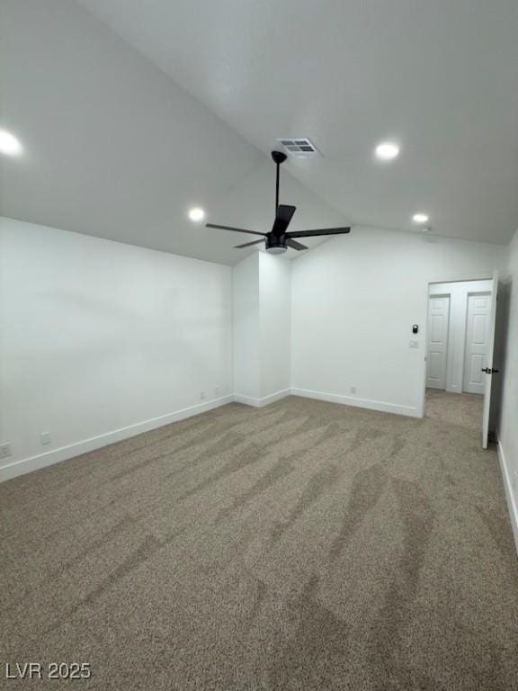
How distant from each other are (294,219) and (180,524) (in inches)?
149

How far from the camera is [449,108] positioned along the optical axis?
1.53m

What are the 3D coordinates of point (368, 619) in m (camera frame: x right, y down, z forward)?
(0.56, 1.39, 1.46)

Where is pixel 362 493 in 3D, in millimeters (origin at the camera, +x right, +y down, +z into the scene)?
(916, 1304, 2525)

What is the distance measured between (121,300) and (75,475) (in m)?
2.02

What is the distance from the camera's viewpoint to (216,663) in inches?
50.1

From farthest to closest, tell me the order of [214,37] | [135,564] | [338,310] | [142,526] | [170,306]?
[338,310] → [170,306] → [142,526] → [135,564] → [214,37]

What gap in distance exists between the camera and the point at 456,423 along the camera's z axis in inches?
167

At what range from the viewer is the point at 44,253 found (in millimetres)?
2945

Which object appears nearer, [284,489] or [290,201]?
[284,489]

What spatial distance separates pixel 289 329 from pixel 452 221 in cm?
309

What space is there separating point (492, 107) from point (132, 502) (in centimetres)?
352

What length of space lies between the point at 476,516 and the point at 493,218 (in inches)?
107

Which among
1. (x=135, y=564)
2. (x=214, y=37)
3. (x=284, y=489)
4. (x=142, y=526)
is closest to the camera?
(x=214, y=37)

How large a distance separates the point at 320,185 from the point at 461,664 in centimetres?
366

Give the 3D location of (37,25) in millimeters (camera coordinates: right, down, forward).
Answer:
(-1090, -1572, 1409)

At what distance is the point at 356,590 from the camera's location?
1617 mm

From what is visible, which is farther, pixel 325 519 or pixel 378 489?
pixel 378 489

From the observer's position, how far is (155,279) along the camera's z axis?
3.99 metres

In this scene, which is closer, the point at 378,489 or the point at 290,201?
the point at 378,489

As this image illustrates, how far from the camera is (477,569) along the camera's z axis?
1763 millimetres

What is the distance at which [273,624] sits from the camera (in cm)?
143

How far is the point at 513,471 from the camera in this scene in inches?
91.4
